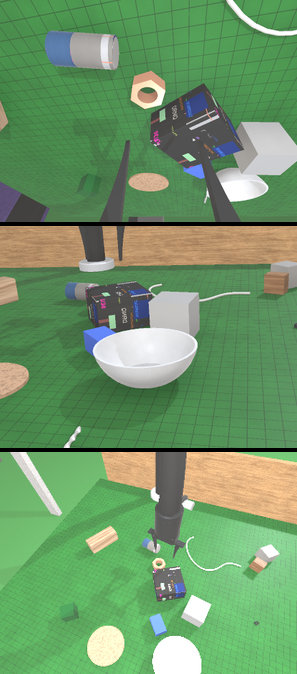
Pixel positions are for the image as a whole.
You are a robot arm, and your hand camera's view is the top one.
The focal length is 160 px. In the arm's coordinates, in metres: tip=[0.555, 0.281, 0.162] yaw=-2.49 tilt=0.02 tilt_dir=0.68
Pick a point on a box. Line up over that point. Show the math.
Box: pixel (193, 126)
Spot straight below the gripper: (161, 94)
Offset right in the image ≈ 0.035 m
Offset up in the image ≈ -0.018 m
Image right, in the arm's axes = (cos(yaw), sin(yaw)) = (cos(-2.49), sin(-2.49)) = (-0.795, -0.606)
Image up, in the arm's axes = (-sin(yaw), cos(yaw)) = (0.606, -0.795)
Move = offset right × image right + offset up × image up = 0.035 × (-0.795, -0.606) + (-0.018) × (0.606, -0.795) = (-0.039, -0.007) m
Goal = tip + move = (0.555, 0.281) + (-0.039, -0.007) = (0.516, 0.274) m
Distance to move = √((-0.039)² + (-0.007)²) = 0.040 m
Already lined up (within 0.02 m)? 0.040 ≥ 0.02, so no
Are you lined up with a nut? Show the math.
Nut: pixel (146, 98)
Spot straight below the gripper: (161, 94)
Offset right in the image ≈ -0.019 m
Offset up in the image ≈ -0.013 m
Image right, in the arm's axes = (cos(yaw), sin(yaw)) = (cos(-2.49), sin(-2.49)) = (-0.795, -0.606)
Image up, in the arm's axes = (-sin(yaw), cos(yaw)) = (0.606, -0.795)
Move = offset right × image right + offset up × image up = -0.019 × (-0.795, -0.606) + (-0.013) × (0.606, -0.795) = (0.007, 0.022) m
Goal = tip + move = (0.555, 0.281) + (0.007, 0.022) = (0.562, 0.303) m
Distance to move = √(0.007² + 0.022²) = 0.023 m
Lined up (within 0.02 m)? 0.023 ≥ 0.02, so no
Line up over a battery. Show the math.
Battery: pixel (82, 50)
Spot straight below the gripper: (161, 94)
Offset right in the image ≈ -0.073 m
Offset up in the image ≈ 0.059 m
Image right, in the arm's axes = (cos(yaw), sin(yaw)) = (cos(-2.49), sin(-2.49)) = (-0.795, -0.606)
Image up, in the arm's axes = (-sin(yaw), cos(yaw)) = (0.606, -0.795)
Move = offset right × image right + offset up × image up = -0.073 × (-0.795, -0.606) + 0.059 × (0.606, -0.795) = (0.094, -0.003) m
Goal = tip + move = (0.555, 0.281) + (0.094, -0.003) = (0.649, 0.278) m
Distance to move = √(0.094² + (-0.003)²) = 0.094 m
Already lined up (within 0.02 m)? 0.094 ≥ 0.02, so no
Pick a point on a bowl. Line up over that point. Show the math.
Bowl: pixel (240, 186)
Spot straight below the gripper: (161, 94)
Offset right in the image ≈ 0.191 m
Offset up in the image ≈ -0.268 m
Image right, in the arm's axes = (cos(yaw), sin(yaw)) = (cos(-2.49), sin(-2.49)) = (-0.795, -0.606)
Image up, in the arm's axes = (-sin(yaw), cos(yaw)) = (0.606, -0.795)
Move = offset right × image right + offset up × image up = 0.191 × (-0.795, -0.606) + (-0.268) × (0.606, -0.795) = (-0.314, 0.097) m
Goal = tip + move = (0.555, 0.281) + (-0.314, 0.097) = (0.241, 0.378) m
Distance to move = √((-0.314)² + 0.097²) = 0.329 m
Already lined up (within 0.02 m)? 0.329 ≥ 0.02, so no
